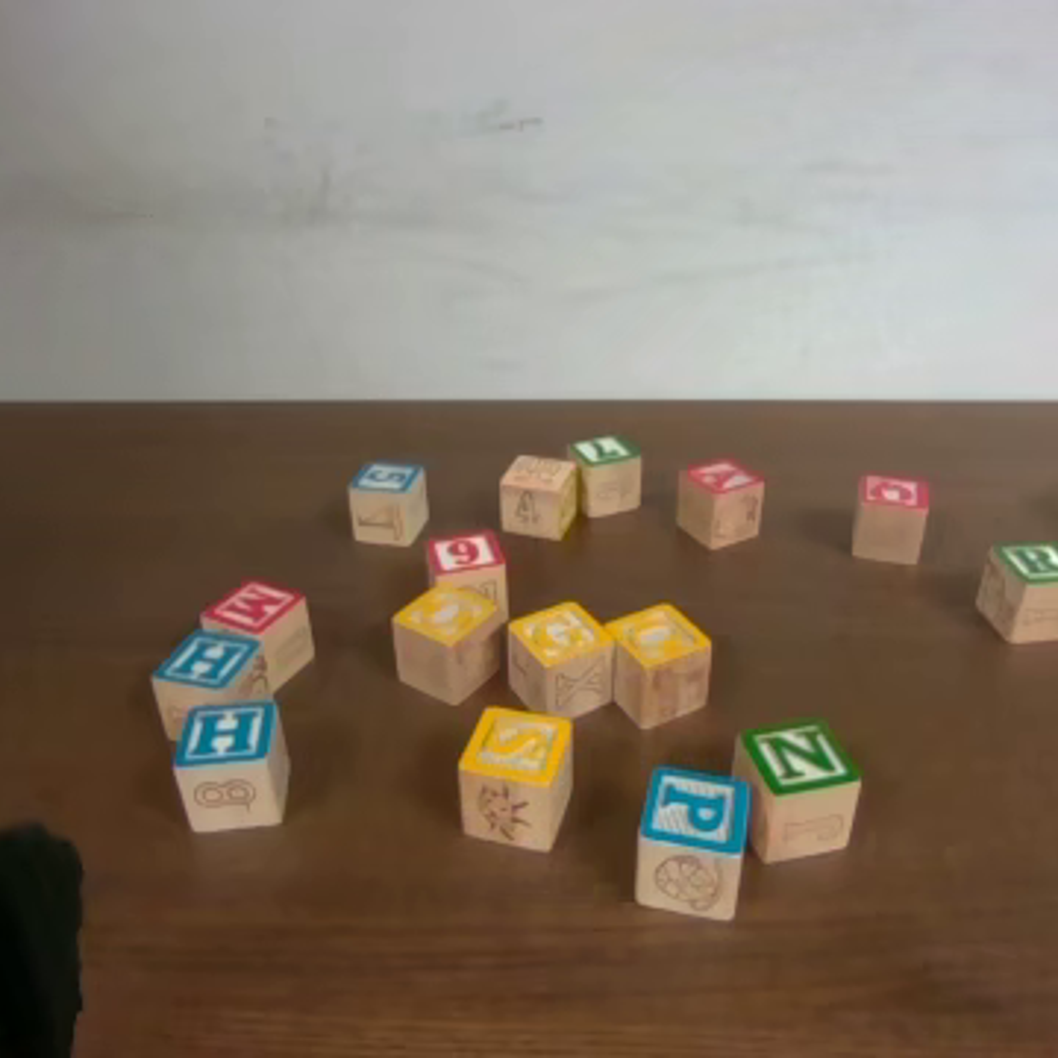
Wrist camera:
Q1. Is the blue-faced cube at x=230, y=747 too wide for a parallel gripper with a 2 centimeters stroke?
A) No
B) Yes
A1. B

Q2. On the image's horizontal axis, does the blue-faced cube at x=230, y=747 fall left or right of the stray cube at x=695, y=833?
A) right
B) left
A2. B

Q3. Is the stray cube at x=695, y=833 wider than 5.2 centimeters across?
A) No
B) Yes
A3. A

